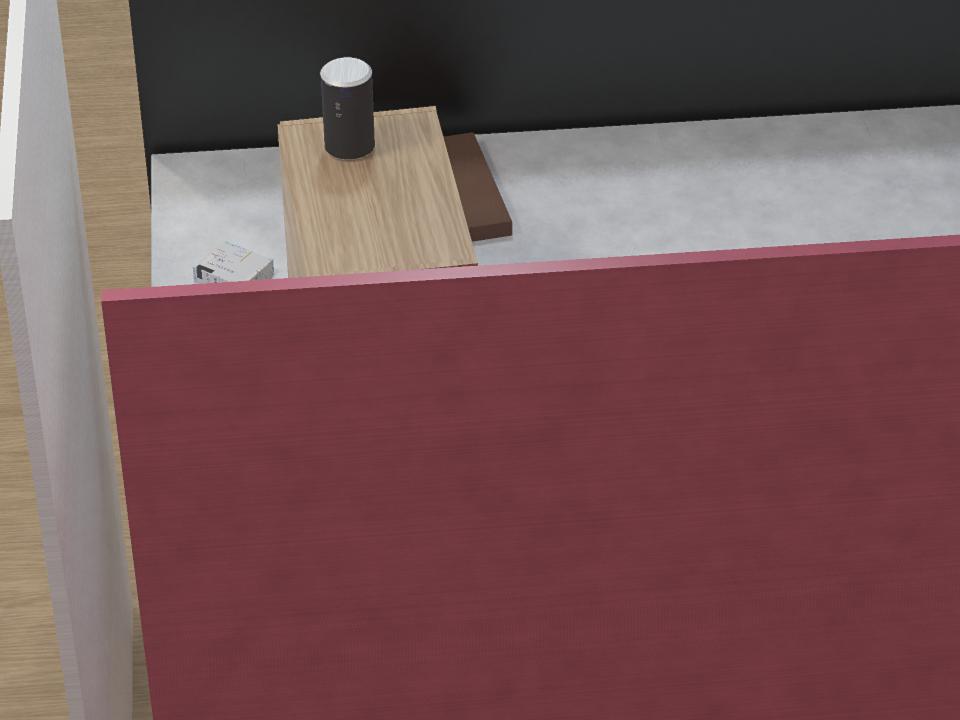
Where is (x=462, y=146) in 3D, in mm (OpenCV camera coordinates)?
(-26, -317, 4015)

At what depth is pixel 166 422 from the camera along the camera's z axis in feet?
10.00

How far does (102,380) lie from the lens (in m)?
4.29

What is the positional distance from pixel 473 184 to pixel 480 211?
6.7cm

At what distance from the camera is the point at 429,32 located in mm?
3979

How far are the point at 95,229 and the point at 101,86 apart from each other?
52.6 cm

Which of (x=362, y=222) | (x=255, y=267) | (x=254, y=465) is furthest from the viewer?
(x=255, y=267)

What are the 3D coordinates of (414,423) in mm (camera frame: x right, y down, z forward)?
(-75, 72, 3082)

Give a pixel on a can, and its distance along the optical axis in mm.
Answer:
(347, 109), 3476 mm

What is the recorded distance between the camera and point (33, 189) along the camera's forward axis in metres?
3.33

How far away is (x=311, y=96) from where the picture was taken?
4030 millimetres

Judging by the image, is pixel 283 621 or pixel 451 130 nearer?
pixel 283 621

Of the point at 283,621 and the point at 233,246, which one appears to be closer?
the point at 283,621

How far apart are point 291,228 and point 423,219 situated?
0.21 meters

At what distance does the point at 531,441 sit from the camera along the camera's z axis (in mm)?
3116

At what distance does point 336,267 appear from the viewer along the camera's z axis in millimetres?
3354

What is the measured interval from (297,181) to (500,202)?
487 millimetres

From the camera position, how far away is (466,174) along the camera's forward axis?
396.0 cm
